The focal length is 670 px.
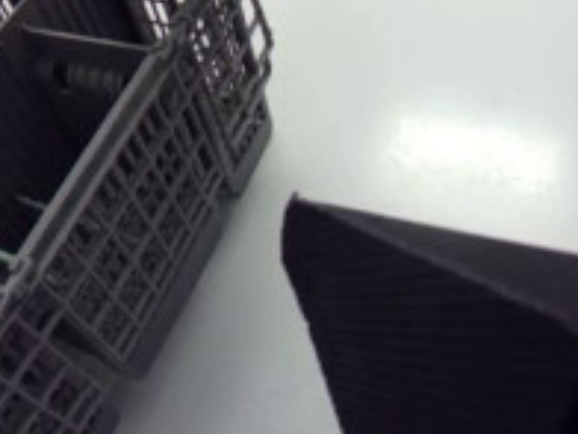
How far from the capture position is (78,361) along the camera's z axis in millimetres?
228

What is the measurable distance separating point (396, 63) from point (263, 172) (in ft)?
0.31

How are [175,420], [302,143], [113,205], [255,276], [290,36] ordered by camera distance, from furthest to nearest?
[290,36] > [302,143] > [255,276] > [175,420] > [113,205]

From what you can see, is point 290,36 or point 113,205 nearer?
point 113,205

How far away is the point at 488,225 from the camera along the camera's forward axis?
295 mm

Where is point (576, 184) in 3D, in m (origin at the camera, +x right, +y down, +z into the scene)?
(0.137, -0.008, 0.297)

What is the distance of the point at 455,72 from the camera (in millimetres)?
342

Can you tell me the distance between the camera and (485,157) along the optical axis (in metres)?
0.31

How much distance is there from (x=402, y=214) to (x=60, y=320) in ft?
0.54

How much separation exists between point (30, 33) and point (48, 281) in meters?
0.11

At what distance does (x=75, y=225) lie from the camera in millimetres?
199

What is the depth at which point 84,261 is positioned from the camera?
8.13 inches

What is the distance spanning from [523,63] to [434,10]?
2.51 inches

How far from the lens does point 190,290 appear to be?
0.966 ft

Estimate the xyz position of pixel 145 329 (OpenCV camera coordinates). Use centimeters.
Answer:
(-5.5, 4.6, 26.1)

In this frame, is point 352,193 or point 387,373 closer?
point 387,373

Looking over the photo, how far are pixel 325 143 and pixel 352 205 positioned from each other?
0.04 meters

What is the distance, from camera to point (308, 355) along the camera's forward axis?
0.914ft

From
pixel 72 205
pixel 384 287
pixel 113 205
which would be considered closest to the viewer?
pixel 384 287

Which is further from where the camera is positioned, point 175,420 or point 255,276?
point 255,276

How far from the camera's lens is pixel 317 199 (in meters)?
0.32

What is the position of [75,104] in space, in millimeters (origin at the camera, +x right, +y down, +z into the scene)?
(-90, -46, 267)

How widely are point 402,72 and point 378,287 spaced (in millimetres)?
281
